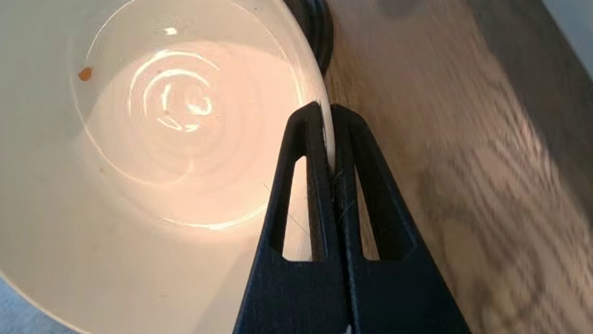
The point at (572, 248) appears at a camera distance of 17.4 inches.
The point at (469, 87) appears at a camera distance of 20.0 inches.
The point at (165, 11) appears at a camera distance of 5.8 inches.
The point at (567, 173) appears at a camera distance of 17.8 inches.
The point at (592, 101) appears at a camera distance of 17.8 inches.
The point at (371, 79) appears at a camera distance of 22.2 inches.
